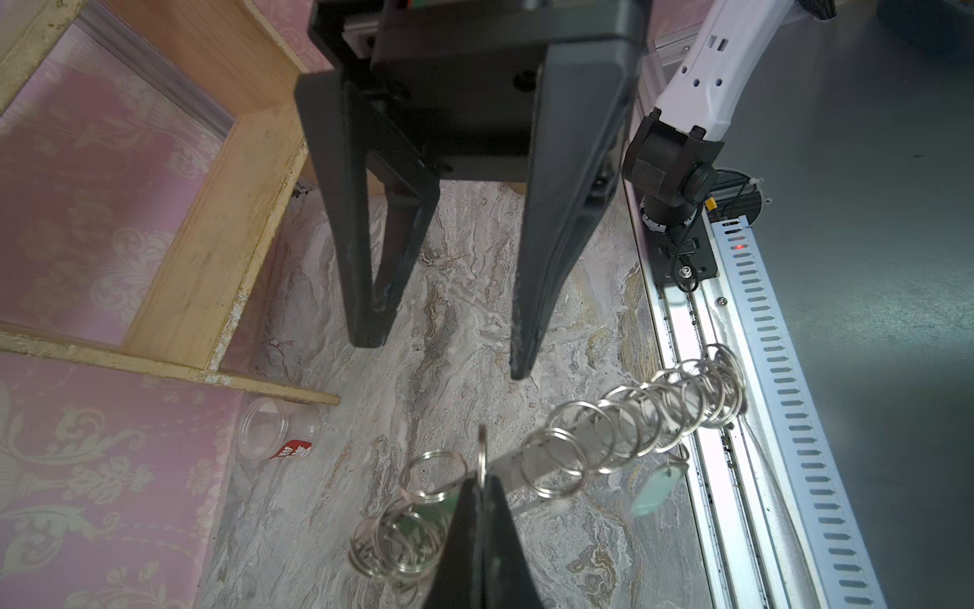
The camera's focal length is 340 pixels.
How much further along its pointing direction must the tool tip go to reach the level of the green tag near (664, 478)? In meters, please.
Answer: 0.185 meters.
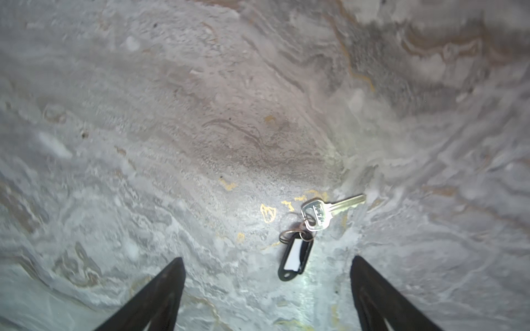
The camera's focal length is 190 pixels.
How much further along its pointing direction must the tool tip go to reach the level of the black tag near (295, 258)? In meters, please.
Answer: 0.049 meters.
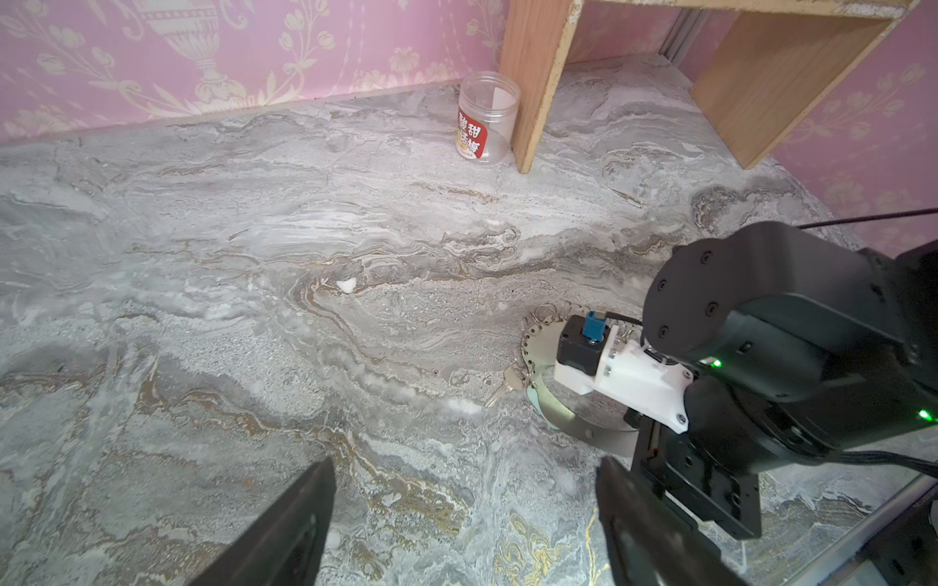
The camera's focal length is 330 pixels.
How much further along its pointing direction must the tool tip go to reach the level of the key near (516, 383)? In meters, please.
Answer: 0.200 meters.
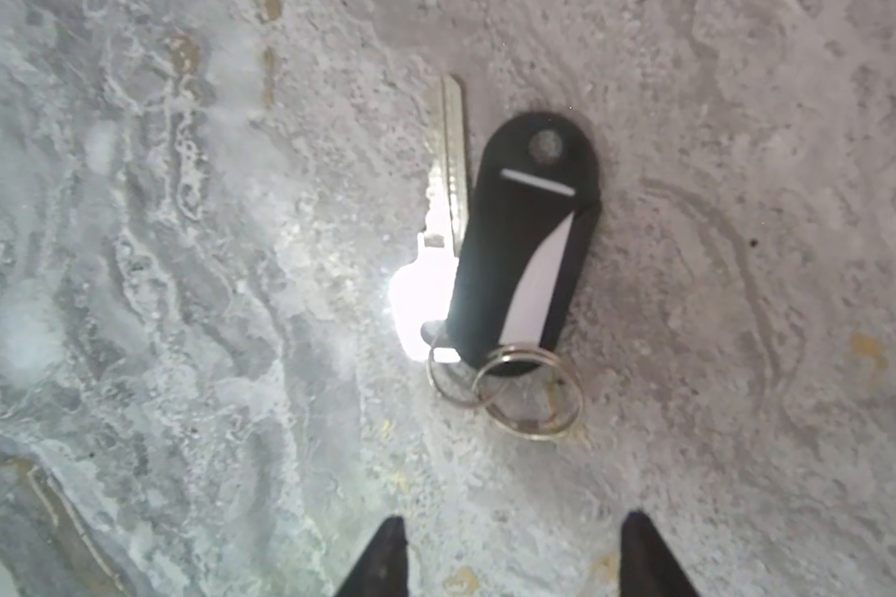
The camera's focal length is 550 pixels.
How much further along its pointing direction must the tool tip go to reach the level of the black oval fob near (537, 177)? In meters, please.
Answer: 0.036 meters.
